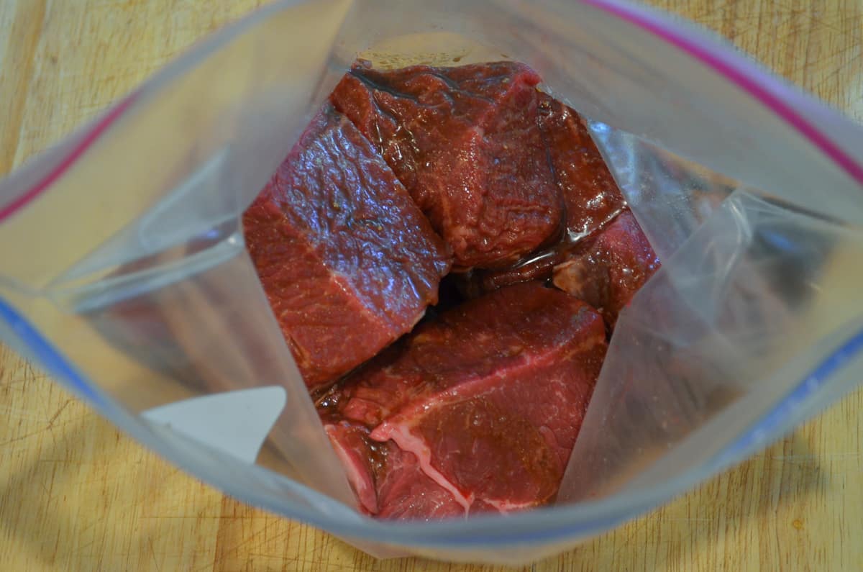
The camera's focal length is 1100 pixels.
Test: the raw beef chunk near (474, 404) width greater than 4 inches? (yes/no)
no
